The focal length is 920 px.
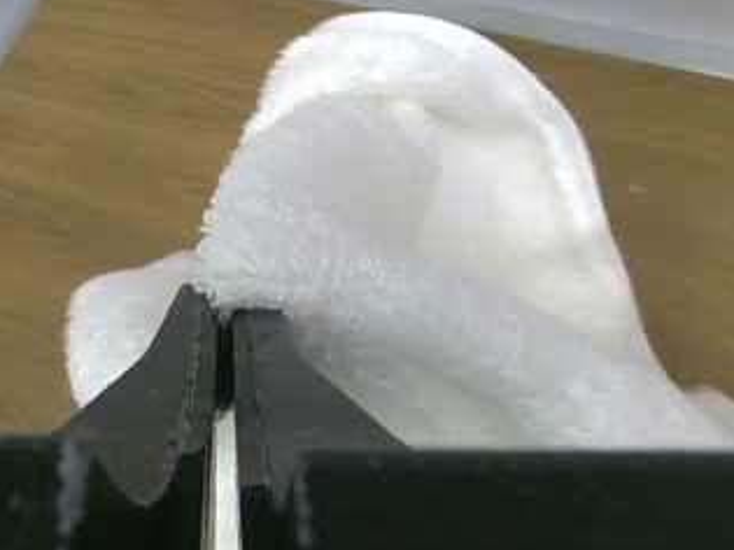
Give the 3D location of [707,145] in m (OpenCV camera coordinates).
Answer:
(0.224, -0.089, 0.637)

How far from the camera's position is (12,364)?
67.5 centimetres

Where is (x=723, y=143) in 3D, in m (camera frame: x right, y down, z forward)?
(0.234, -0.090, 0.635)

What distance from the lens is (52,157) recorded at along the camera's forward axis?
2.423ft

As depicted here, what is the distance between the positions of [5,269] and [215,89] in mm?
225

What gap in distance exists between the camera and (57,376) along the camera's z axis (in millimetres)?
665

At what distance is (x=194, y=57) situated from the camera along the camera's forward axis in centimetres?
74.6

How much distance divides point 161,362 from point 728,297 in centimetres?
55.7

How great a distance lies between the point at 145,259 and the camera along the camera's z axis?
2.252 ft

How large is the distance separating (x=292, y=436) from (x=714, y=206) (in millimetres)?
590

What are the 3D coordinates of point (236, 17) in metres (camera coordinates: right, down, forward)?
(-0.110, -0.221, 0.754)

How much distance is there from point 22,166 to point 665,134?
1.645 feet

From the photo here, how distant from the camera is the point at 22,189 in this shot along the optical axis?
0.732 meters

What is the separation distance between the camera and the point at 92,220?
709 mm

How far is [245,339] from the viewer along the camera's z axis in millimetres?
108

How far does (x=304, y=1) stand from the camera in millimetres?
744

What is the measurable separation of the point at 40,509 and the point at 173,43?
30.27 inches

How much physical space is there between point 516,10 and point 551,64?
0.185 ft
